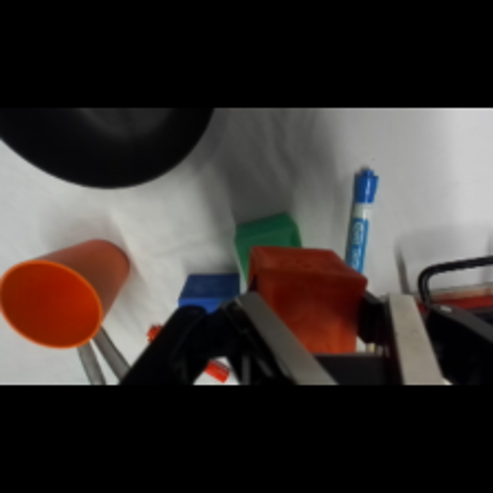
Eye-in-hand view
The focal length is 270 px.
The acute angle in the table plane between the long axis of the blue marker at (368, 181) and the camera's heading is 1 deg.
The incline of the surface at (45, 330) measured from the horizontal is 80 deg.
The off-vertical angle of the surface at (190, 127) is 28 deg.
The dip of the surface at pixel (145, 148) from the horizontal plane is 50 deg.
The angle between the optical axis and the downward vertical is 18 deg.
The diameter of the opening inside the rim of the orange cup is 7.4 cm.
